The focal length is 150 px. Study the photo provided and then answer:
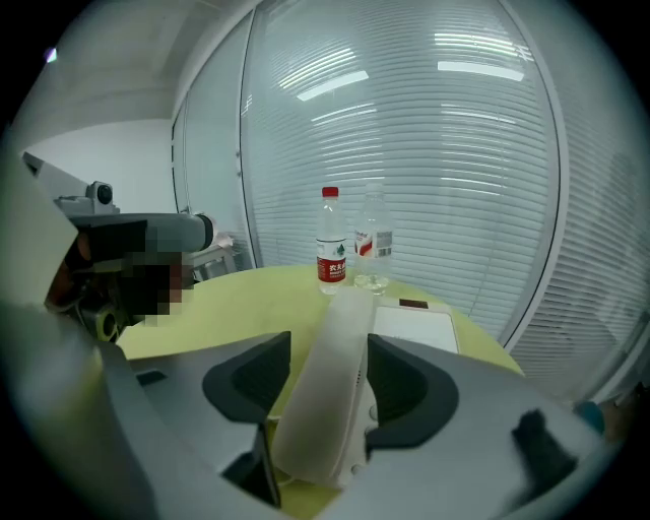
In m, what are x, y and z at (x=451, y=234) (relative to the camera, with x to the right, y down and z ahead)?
(0.304, -0.058, 0.311)

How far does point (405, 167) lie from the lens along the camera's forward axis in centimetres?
31.5

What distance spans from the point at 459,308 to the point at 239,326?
0.555 meters

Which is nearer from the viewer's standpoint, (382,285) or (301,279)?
(382,285)

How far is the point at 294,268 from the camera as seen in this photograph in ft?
1.636

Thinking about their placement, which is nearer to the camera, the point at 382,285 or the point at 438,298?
the point at 382,285

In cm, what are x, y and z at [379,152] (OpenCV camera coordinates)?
(13.4, -26.8, 33.5)

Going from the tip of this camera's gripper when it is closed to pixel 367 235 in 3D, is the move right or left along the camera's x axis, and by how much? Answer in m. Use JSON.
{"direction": "right", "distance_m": 0.073}

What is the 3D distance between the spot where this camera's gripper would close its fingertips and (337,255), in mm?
214

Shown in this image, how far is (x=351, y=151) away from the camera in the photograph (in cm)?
37.0

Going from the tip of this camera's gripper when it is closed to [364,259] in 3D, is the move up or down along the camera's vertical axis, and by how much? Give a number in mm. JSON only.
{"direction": "up", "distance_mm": 50}

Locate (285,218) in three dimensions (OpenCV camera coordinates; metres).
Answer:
(-0.162, -0.157, 0.593)

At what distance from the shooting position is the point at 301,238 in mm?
584

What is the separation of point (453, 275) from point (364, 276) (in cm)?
27.2

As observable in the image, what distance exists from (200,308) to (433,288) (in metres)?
0.609

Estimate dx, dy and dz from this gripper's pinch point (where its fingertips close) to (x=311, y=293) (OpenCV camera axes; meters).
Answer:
(-0.029, 0.031, 0.254)

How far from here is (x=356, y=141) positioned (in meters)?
0.352

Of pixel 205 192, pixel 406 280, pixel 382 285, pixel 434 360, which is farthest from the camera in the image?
pixel 205 192

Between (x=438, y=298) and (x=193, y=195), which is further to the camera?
(x=193, y=195)

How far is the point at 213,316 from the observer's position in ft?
0.904

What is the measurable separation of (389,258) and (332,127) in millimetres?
407

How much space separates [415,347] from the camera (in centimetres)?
7.8

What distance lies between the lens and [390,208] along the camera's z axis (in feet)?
1.229

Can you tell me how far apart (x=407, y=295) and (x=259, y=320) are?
0.314 metres

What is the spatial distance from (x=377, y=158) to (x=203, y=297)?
583 millimetres

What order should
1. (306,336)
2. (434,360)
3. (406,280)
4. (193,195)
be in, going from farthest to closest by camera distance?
(193,195)
(406,280)
(306,336)
(434,360)

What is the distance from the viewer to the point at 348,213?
0.445 m
